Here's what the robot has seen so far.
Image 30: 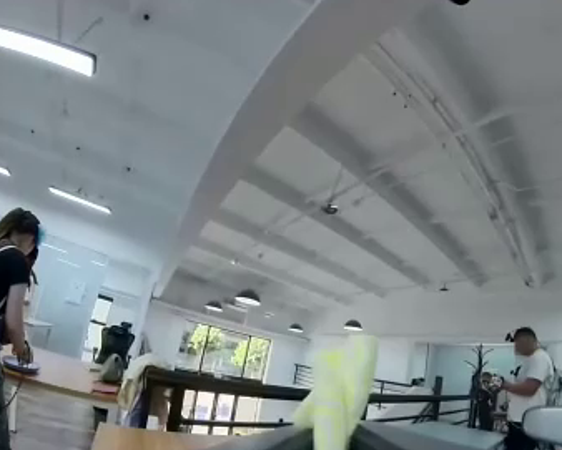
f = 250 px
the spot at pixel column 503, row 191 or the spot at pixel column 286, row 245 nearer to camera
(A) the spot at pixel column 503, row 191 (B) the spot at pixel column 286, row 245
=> (A) the spot at pixel column 503, row 191
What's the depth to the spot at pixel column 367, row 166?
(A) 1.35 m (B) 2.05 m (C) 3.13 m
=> (C) 3.13 m
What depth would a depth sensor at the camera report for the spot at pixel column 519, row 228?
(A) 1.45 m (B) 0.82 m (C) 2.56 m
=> (C) 2.56 m
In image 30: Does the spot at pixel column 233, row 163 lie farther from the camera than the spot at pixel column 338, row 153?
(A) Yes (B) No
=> (B) No
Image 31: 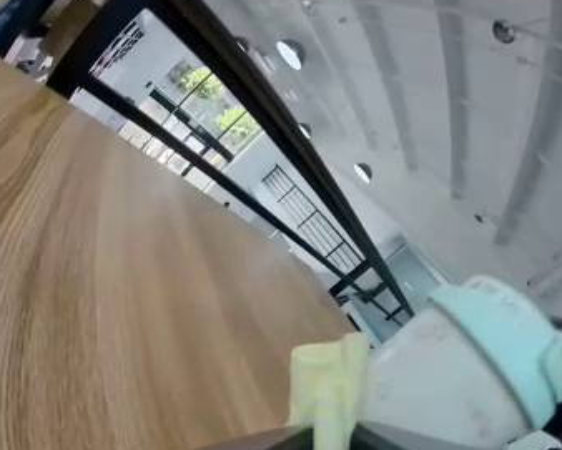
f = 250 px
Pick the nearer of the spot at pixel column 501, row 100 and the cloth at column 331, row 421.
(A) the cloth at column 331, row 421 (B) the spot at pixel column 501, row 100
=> (A) the cloth at column 331, row 421
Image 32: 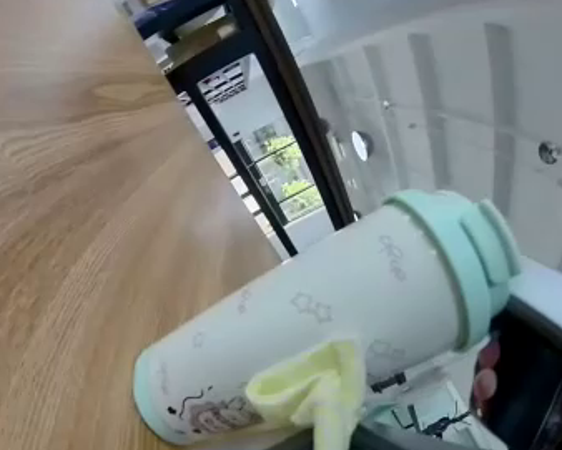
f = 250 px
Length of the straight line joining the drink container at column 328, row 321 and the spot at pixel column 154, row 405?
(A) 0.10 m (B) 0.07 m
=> (A) 0.10 m
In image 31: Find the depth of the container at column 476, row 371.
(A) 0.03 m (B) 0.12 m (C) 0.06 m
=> (C) 0.06 m
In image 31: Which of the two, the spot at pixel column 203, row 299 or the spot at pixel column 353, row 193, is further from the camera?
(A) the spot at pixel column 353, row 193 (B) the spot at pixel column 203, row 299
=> (A) the spot at pixel column 353, row 193
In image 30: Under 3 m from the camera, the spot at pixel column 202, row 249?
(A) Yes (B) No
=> (B) No
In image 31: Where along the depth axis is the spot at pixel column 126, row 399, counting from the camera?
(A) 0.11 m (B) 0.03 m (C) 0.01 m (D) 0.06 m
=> (A) 0.11 m
